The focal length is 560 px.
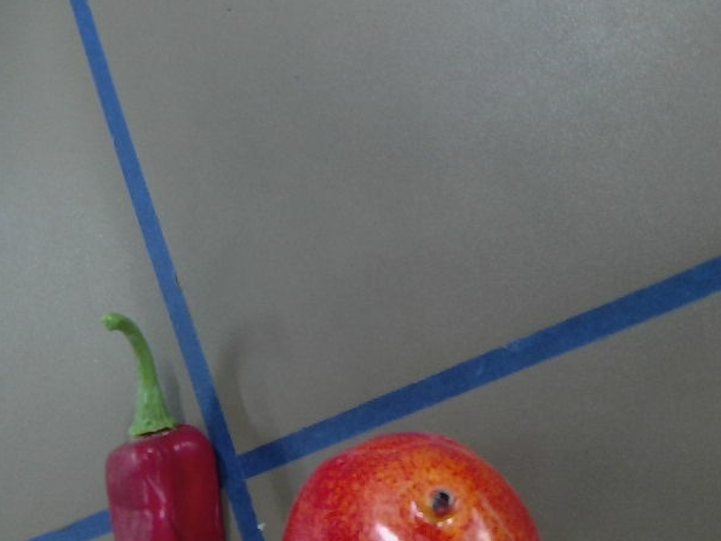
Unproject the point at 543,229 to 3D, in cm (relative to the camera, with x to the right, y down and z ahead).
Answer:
(6.4, -1.4, 19.5)

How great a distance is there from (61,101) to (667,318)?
28.9 cm

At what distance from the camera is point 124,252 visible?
0.259 m

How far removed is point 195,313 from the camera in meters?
0.242

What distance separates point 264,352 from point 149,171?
10.2cm

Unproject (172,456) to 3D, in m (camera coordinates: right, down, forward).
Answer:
(-0.070, 0.069, 0.209)

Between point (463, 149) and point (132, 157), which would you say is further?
point (132, 157)

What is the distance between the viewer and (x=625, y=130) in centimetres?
18.9

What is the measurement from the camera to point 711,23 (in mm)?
182

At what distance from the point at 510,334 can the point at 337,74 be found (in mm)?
124

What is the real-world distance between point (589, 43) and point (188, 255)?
180 mm

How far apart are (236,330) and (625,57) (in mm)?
179

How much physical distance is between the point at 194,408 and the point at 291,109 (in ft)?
0.434

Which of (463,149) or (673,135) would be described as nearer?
(673,135)

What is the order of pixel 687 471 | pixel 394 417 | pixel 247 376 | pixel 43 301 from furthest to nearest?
pixel 43 301 → pixel 247 376 → pixel 394 417 → pixel 687 471

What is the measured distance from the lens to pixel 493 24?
0.208 meters

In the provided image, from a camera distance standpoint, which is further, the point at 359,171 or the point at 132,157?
the point at 132,157

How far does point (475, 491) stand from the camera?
147 millimetres

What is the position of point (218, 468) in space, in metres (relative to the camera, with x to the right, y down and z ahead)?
(-0.058, 0.081, 0.231)

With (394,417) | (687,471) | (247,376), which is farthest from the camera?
(247,376)

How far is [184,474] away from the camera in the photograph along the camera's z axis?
210 millimetres

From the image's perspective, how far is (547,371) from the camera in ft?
0.622

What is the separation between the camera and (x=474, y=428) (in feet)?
0.646
